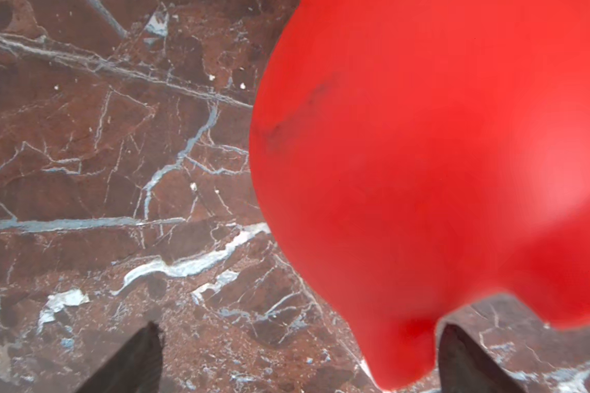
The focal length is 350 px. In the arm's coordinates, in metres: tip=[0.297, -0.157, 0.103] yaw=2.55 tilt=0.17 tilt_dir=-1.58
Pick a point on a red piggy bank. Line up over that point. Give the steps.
Red piggy bank: pixel (449, 211)
Going straight down, the gripper lands at: (313, 189)
Offset right in the picture ~ 0.032 m
Offset up in the picture ~ 0.043 m, ignoring height (the point only appears below the landing spot because of the viewpoint)
Picture right, in the arm's axes = (cos(yaw), sin(yaw)) = (cos(2.55), sin(2.55)) = (-0.830, 0.558)
Picture up, in the arm's axes = (-sin(yaw), cos(yaw)) = (-0.558, -0.830)
Move = offset right * picture right + offset up * picture up = 0.032 * (-0.830, 0.558) + 0.043 * (-0.558, -0.830) = (-0.051, -0.018) m
Goal = tip + move = (0.297, -0.157) + (-0.051, -0.018) = (0.246, -0.175) m
Length of the move = sqrt((-0.051)**2 + (-0.018)**2) = 0.054 m
Lined up already (within 0.02 m)? 0.054 >= 0.02, so no
